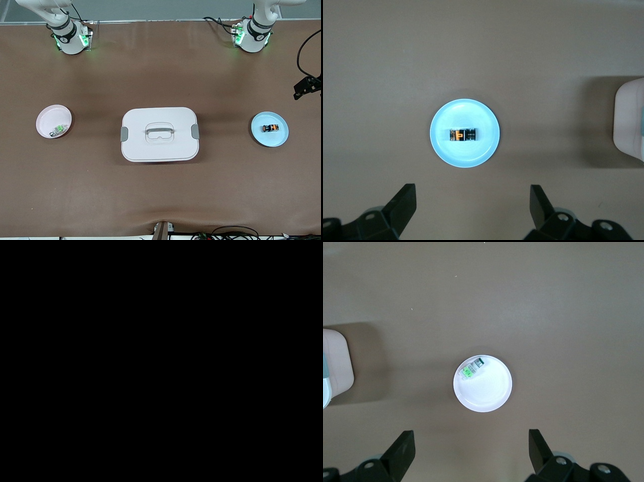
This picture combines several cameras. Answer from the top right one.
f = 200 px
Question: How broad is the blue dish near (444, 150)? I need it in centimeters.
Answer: ~18.8 centimeters

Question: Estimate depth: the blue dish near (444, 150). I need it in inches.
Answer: ~21.1 inches

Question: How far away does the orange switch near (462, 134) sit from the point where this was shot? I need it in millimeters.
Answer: ~499 millimeters

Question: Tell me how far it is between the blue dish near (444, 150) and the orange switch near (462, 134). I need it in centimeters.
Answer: ~8.3 centimeters

